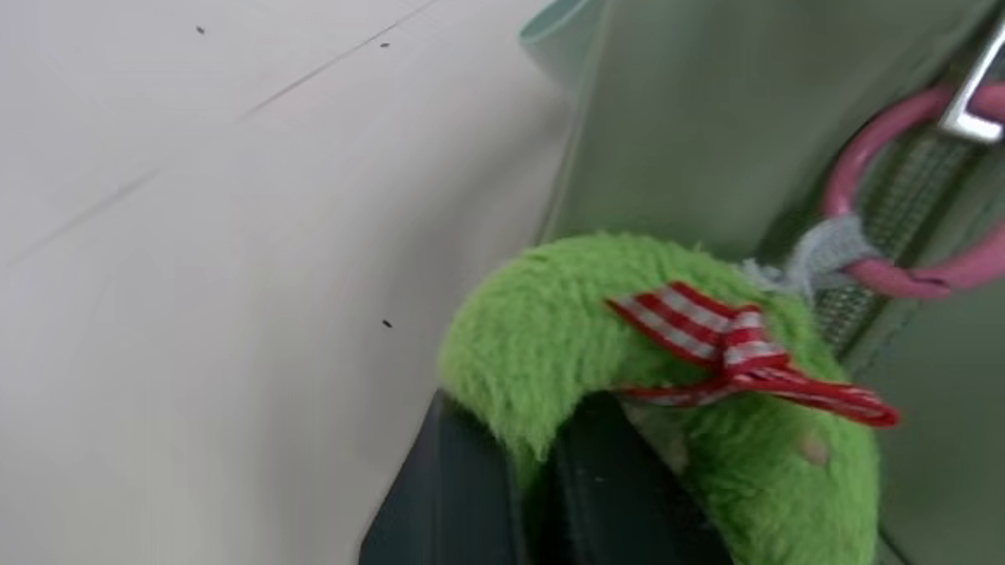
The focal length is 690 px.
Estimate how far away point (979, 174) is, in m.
0.08
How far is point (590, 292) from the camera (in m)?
0.08
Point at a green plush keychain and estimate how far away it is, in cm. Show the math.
Location: (725, 368)
Endpoints: (493, 276), (874, 541)
Size in the image = √((874 - 493)² + (541 - 276)²) = 464 px
Actual size ≈ 5.4 cm
Depth = focal length × actual size / size in the image = 690 × 5.4 / 464 = 8.0 cm
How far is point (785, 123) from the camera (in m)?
0.08
